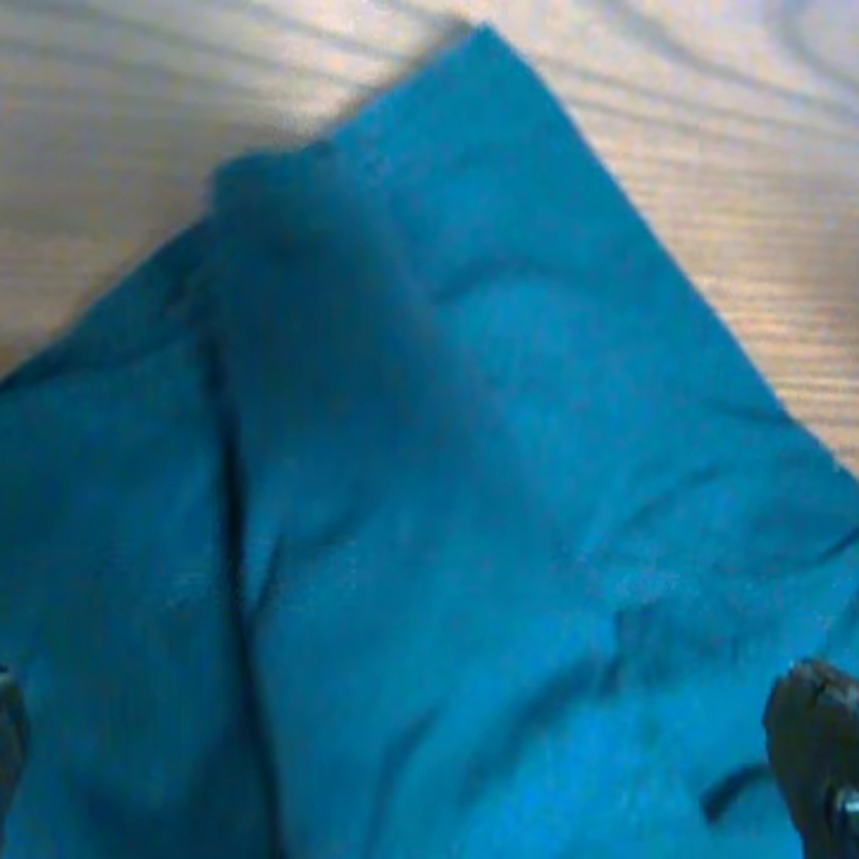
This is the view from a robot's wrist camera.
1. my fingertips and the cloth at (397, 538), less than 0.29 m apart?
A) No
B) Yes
B) Yes
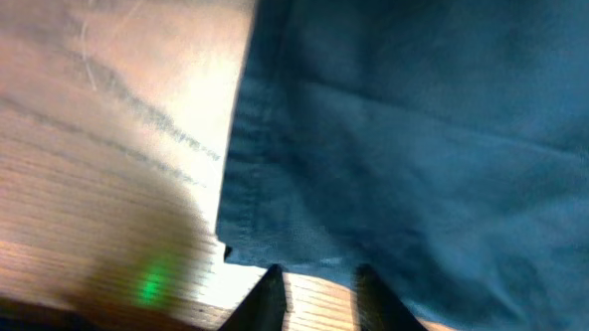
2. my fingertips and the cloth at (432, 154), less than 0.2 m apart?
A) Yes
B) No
A) Yes
